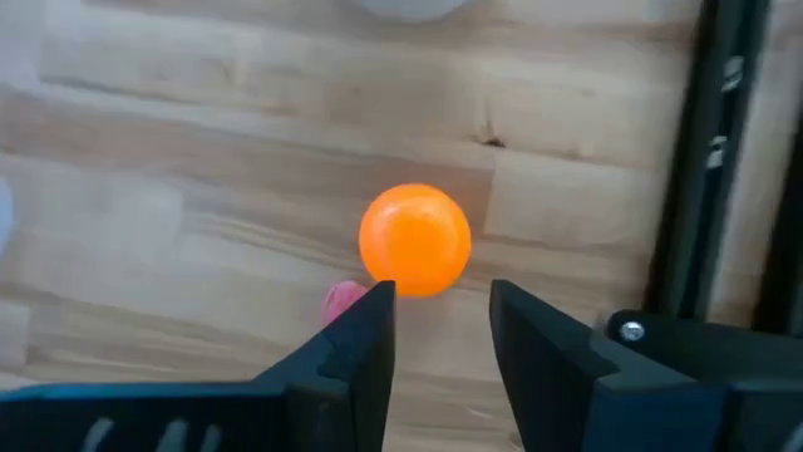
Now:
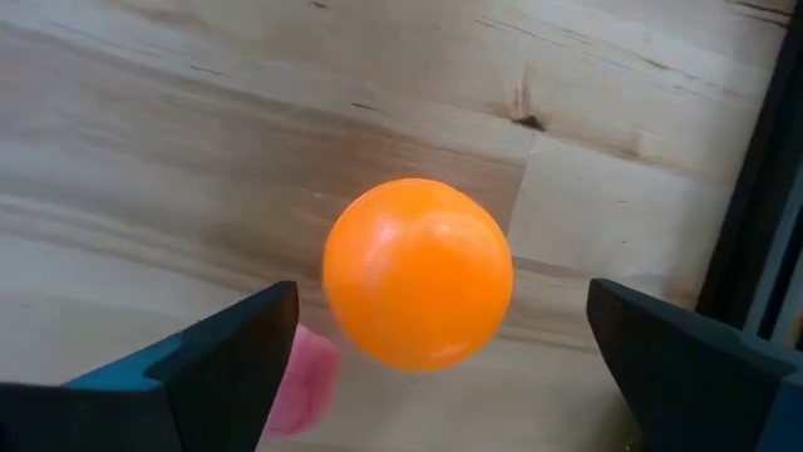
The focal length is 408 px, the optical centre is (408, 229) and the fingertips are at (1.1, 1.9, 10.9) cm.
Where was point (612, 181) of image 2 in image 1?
[562, 176]
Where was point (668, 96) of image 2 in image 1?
[599, 112]
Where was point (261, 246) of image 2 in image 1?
[337, 236]
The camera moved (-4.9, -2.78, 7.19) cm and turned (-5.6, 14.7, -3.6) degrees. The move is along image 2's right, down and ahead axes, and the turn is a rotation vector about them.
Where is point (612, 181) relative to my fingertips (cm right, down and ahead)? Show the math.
In image 1: (562, 176)
Lens distortion: small
Without the rotation = (562, 176) rotated by (5.6, -14.7, 3.6) degrees = (456, 145)
Disparity in x = 456 - 612 = -156 px
Pixels from centre = 456 - 408 = 48 px
Depth = (focal length × move right - pixels from centre × move ahead) / disparity = (408 × (-4.9) - 48 × 7.19) / (-156) = (-1999.2 - 345.12) / (-156) = -2344.32 / (-156) = 15.0 cm
Right of the camera = (x - centre x) × depth / focal length = (612 - 408) × 15.0 / 408 = 7.5 cm
Down from the camera = (y - centre y) × depth / focal length = (181 - 229) × 15.0 / 408 = -1.8 cm
Offset = (right, down, depth) - fingertips = (7.5, -1.8, 15.0) - (1.1, 1.9, 10.9) = (6.4, -3.7, 4.1) cm
Would closing now pinch that exact spot? no
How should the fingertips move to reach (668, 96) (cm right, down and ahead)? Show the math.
In image 1: (599, 112)
Lens distortion: small
Without the rotation = (599, 112) rotated by (5.6, -14.7, 3.6) degrees = (494, 88)
Disparity in x = 494 - 668 = -174 px
Pixels from centre = 494 - 408 = 86 px
Depth = (focal length × move right - pixels from centre × move ahead) / disparity = (408 × (-4.9) - 86 × 7.19) / (-174) = (-1999.2 - 618.34) / (-174) = -2617.54 / (-174) = 15.0 cm
Right of the camera = (x - centre x) × depth / focal length = (668 - 408) × 15.0 / 408 = 9.6 cm
Down from the camera = (y - centre y) × depth / focal length = (96 - 229) × 15.0 / 408 = -4.9 cm
Offset = (right, down, depth) - fingertips = (9.6, -4.9, 15.0) - (1.1, 1.9, 10.9) = (8.5, -6.8, 4.1) cm
Would closing now pinch that exact spot? no
